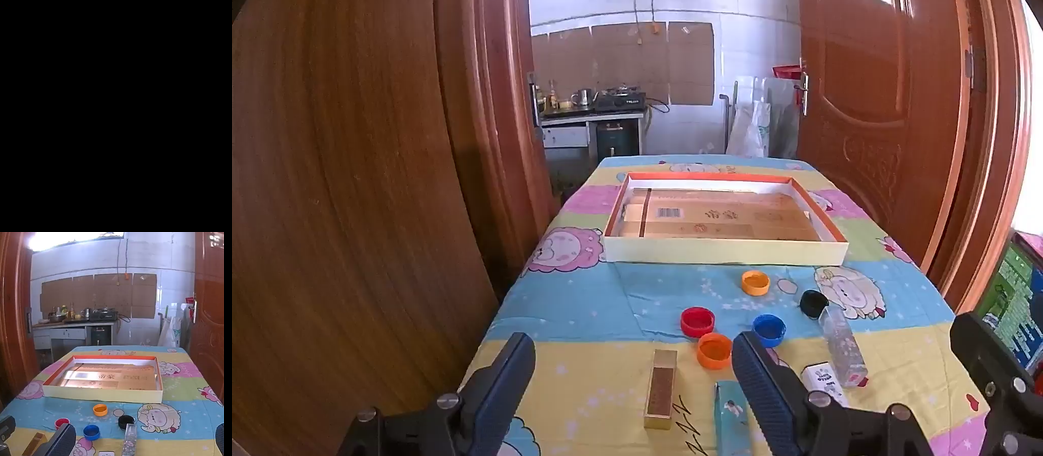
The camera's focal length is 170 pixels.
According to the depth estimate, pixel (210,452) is 19.2 cm from the camera.
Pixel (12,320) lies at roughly 43.0 cm from the camera.
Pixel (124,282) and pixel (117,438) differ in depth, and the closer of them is pixel (117,438).
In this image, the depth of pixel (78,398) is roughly 38.1 cm.
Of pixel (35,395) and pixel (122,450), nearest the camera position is pixel (122,450).
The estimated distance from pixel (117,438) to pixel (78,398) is 15.8 cm.
